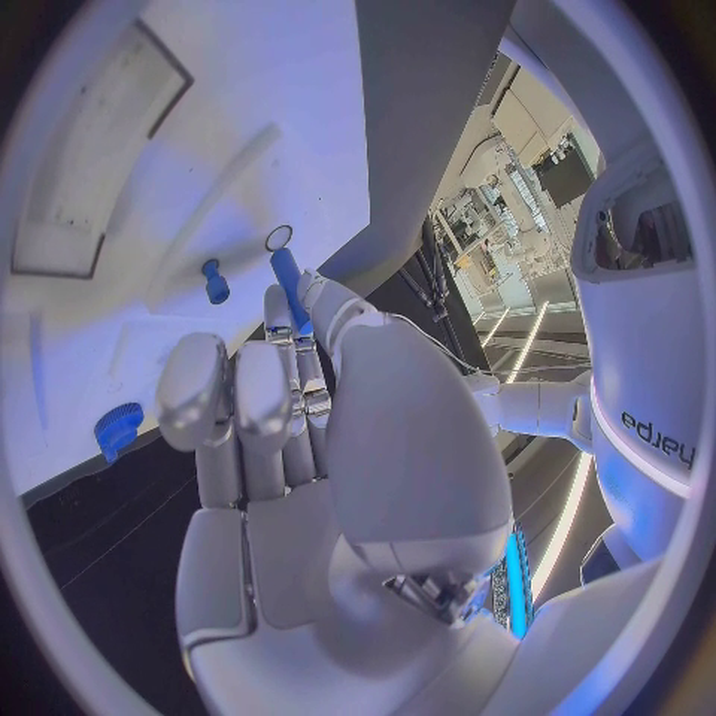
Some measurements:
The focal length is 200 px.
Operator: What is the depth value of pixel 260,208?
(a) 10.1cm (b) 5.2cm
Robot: a
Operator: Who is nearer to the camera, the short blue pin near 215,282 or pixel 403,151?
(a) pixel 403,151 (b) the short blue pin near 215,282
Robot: b
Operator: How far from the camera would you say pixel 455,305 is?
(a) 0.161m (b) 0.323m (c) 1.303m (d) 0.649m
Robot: c
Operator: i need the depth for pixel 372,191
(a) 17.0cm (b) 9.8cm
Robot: a
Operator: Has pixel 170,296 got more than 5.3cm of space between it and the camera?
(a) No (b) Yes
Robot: b
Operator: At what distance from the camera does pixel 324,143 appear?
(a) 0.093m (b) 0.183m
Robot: a
